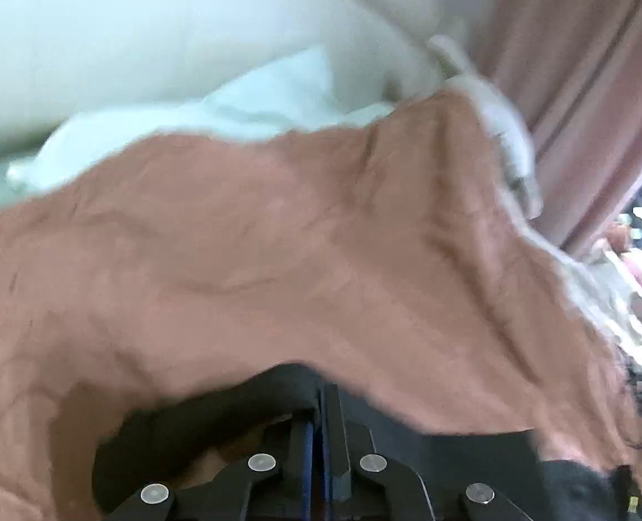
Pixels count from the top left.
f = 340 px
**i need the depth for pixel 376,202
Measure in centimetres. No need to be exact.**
56 cm

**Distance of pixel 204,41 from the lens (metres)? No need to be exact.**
0.45 m

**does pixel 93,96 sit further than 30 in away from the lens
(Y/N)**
N

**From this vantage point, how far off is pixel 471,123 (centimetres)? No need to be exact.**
57 cm

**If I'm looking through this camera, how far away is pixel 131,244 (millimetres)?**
296 mm

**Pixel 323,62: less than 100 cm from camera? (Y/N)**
Y

